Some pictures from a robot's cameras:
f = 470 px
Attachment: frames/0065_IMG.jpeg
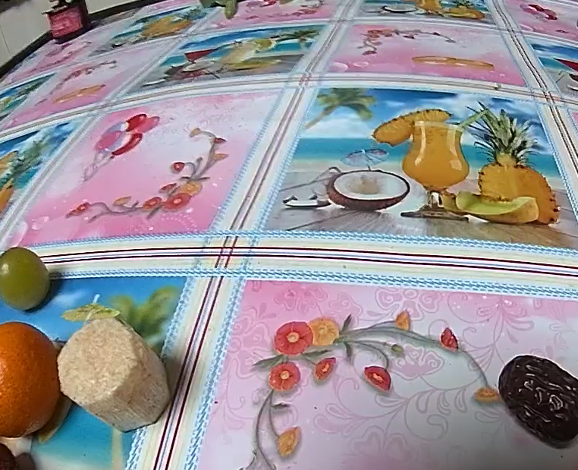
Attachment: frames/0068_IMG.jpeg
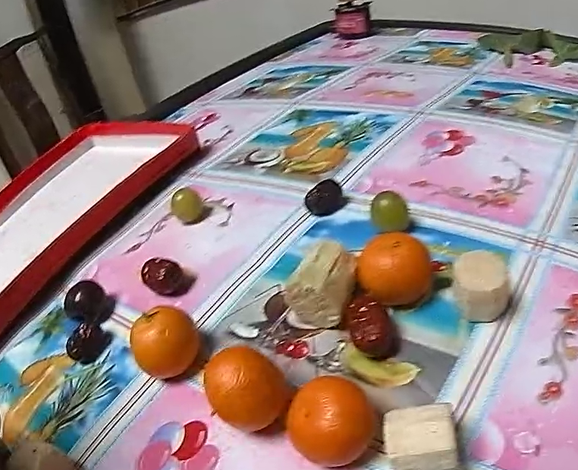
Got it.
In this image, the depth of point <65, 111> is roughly 190.5 centimetres.
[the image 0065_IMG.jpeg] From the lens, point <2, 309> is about 18.1 centimetres away.
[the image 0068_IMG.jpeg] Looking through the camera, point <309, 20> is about 161.2 centimetres away.
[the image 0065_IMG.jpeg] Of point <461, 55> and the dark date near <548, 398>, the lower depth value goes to the dark date near <548, 398>.
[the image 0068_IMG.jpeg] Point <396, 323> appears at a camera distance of 21.9 centimetres.
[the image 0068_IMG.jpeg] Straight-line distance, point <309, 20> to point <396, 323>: 162.9 centimetres.
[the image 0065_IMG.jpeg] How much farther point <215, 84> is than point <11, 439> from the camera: 17.1 centimetres.
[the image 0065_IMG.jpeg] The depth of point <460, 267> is 15.3 centimetres.
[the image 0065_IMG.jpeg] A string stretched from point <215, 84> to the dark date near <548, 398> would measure 27.5 centimetres.
